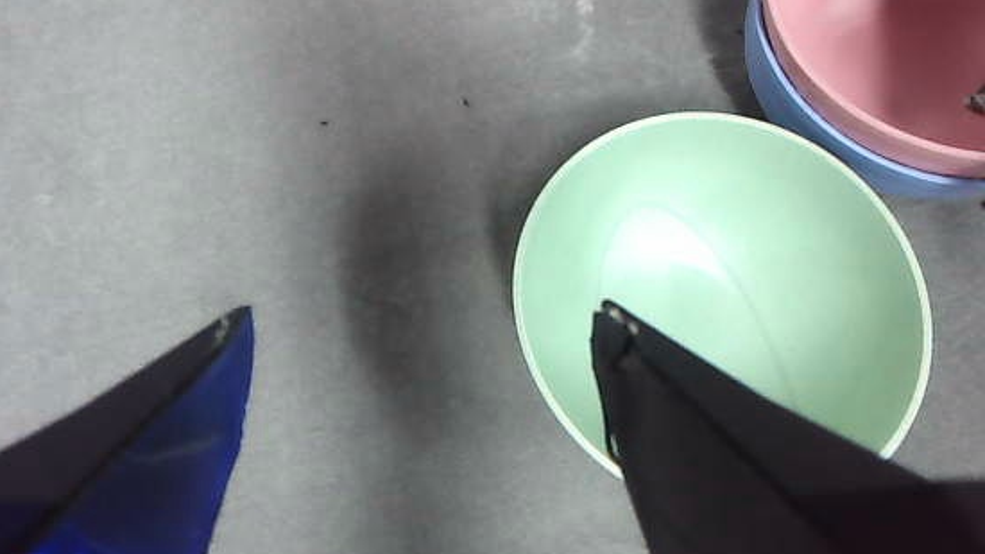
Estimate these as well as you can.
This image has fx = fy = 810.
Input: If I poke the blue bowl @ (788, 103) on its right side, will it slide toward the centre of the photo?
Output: yes
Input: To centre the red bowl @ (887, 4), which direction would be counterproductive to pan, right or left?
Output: left
